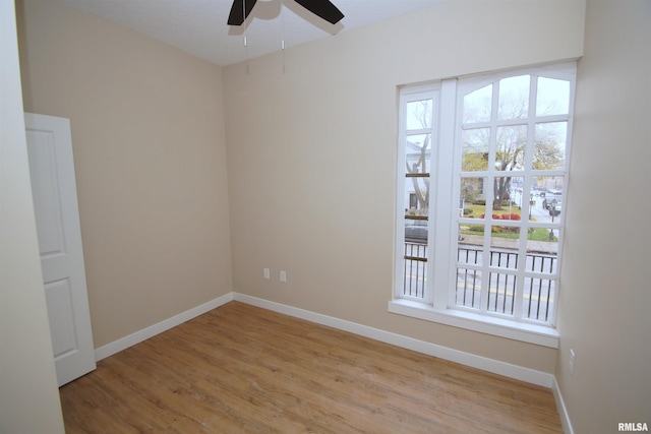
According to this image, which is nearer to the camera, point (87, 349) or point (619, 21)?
point (619, 21)

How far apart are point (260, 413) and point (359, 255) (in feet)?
4.89

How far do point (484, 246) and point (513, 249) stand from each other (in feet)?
0.64

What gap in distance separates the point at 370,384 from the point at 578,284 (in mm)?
1540

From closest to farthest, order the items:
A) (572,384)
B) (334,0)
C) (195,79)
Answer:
(572,384)
(334,0)
(195,79)

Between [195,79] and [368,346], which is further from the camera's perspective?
[195,79]

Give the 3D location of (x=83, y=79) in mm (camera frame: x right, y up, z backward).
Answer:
(-1974, 1122, -2215)

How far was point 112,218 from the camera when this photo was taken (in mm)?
2447

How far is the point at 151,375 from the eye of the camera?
7.15 ft

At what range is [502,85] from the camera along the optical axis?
2.09 meters

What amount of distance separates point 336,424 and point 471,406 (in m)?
0.94

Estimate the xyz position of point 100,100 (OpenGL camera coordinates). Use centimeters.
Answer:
(-193, 100, -232)

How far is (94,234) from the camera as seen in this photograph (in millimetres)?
2334

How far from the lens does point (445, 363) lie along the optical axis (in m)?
2.30

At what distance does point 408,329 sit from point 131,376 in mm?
2356

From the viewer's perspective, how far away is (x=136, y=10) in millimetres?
2207

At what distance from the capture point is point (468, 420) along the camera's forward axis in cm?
175

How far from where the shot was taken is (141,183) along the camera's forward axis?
2639 millimetres

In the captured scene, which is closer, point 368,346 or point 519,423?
point 519,423

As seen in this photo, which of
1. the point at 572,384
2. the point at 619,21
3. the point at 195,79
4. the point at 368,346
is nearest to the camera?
the point at 619,21

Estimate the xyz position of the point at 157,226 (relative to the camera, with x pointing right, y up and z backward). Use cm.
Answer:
(-173, -9, -278)

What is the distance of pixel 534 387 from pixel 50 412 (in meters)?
2.86

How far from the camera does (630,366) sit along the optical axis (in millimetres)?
1063
